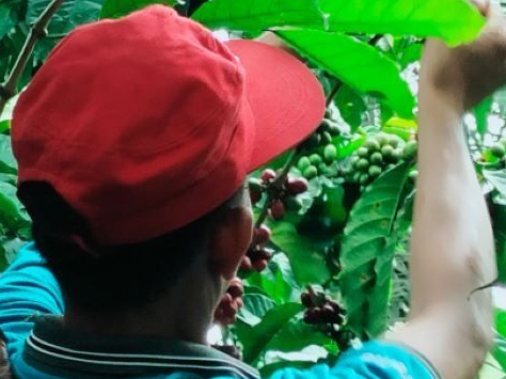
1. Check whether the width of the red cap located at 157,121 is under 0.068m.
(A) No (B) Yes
A
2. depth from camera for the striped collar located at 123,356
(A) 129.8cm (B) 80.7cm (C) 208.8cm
A
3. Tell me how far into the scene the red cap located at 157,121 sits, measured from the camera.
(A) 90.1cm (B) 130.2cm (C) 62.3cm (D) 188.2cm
B
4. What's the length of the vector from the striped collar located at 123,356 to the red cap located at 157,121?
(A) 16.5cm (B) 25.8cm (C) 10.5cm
A
